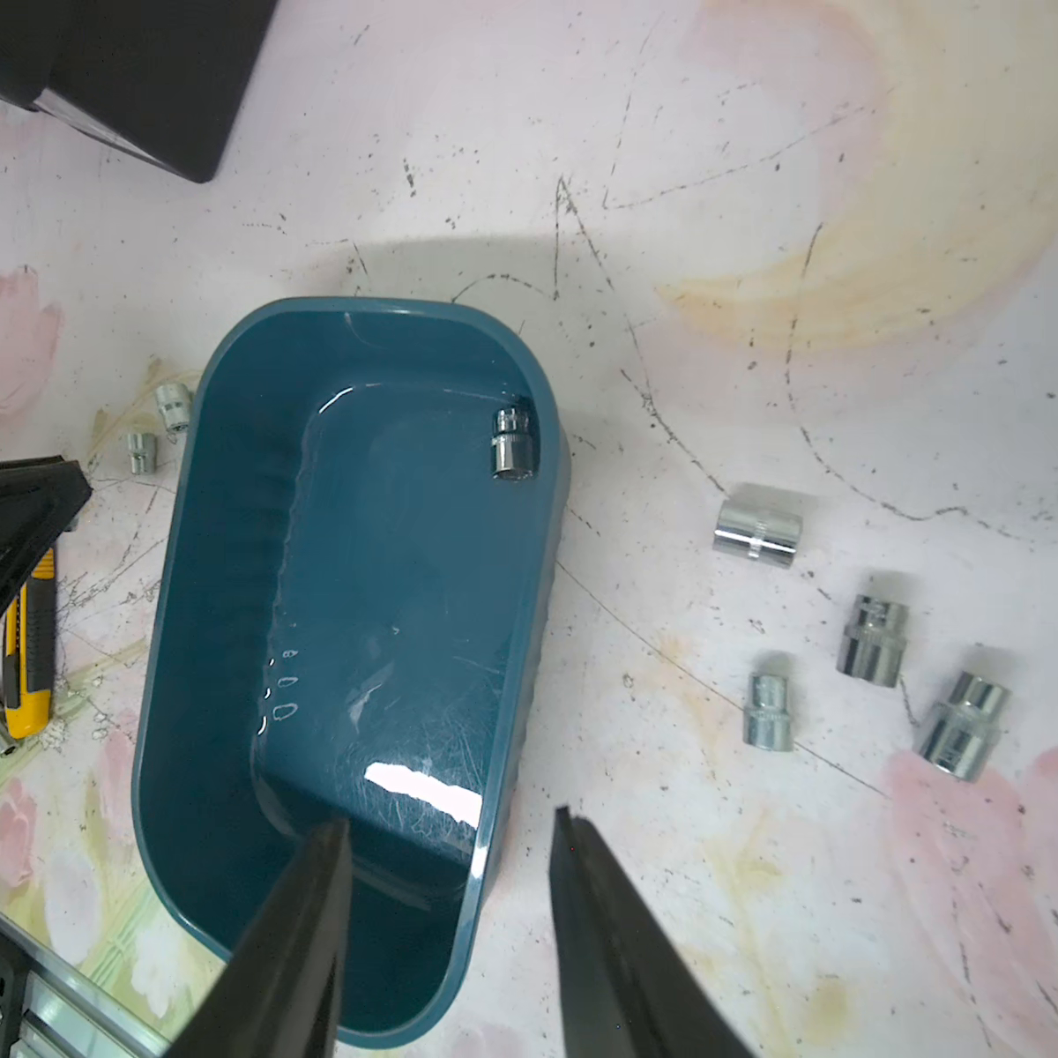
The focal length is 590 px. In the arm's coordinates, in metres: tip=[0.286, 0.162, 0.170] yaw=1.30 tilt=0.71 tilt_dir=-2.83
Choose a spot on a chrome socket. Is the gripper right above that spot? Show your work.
Chrome socket: pixel (959, 729)
Spot straight below the gripper: (615, 701)
Gap right in the picture: about 0.104 m
Gap up in the picture: about 0.002 m
Picture right, in the arm's axes = (cos(yaw), sin(yaw)) = (cos(1.30), sin(1.30)) = (0.267, 0.964)
Picture up, in the arm's axes = (-sin(yaw), cos(yaw)) = (-0.964, 0.267)
Move = gap right * picture right + gap up * picture up = 0.104 * (0.267, 0.964) + 0.002 * (-0.964, 0.267) = (0.026, 0.101) m
Target = tip + move = (0.286, 0.162) + (0.026, 0.101) = (0.312, 0.263) m
Distance to move = sqrt(0.026^2 + 0.101^2) = 0.104 m
Lined up (within 0.02 m)? 0.104 >= 0.02, so no
